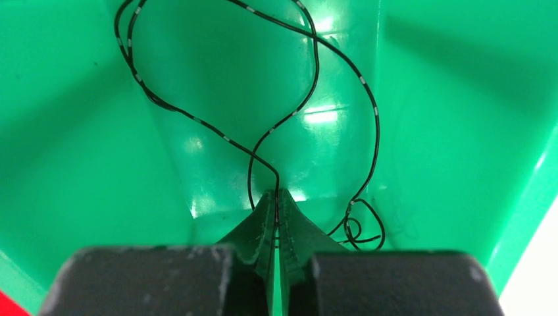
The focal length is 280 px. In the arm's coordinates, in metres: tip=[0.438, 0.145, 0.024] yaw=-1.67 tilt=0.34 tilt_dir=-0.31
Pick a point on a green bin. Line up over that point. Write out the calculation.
Green bin: at (121, 176)
Going straight down, the gripper lands at: (274, 187)
Error right in the picture ≈ -0.060 m
Error up in the picture ≈ 0.033 m
Picture right, in the arm's axes = (cos(yaw), sin(yaw)) = (cos(-1.67), sin(-1.67)) = (-0.099, -0.995)
Picture up, in the arm's axes = (-sin(yaw), cos(yaw)) = (0.995, -0.099)
Move = error right * picture right + error up * picture up = -0.060 * (-0.099, -0.995) + 0.033 * (0.995, -0.099) = (0.039, 0.056) m
Target = tip + move = (0.438, 0.145) + (0.039, 0.056) = (0.477, 0.201) m
Distance to move = sqrt(0.039^2 + 0.056^2) = 0.068 m
Already lined up (within 0.02 m)? 0.068 >= 0.02, so no
